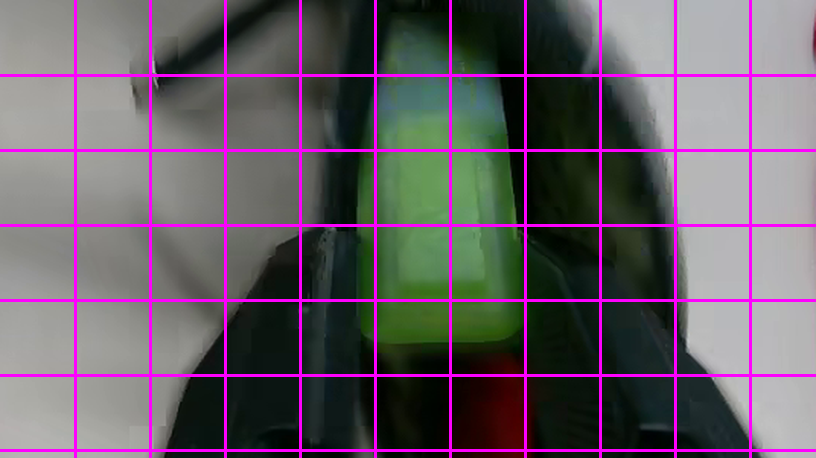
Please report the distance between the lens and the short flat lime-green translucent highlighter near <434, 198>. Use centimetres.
9.1 cm, roughly.
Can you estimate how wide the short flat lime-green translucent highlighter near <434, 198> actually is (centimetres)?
I'd put it at 2.4 cm.
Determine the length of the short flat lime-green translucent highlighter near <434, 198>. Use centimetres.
It's 5.4 cm long.
